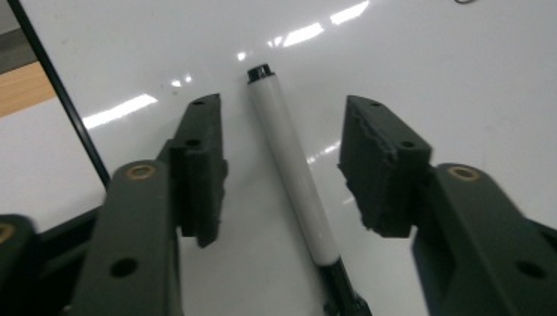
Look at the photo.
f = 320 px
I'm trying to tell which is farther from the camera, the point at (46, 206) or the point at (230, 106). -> point at (46, 206)
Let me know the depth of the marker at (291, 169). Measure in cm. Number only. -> 12
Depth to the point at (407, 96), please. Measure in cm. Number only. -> 14
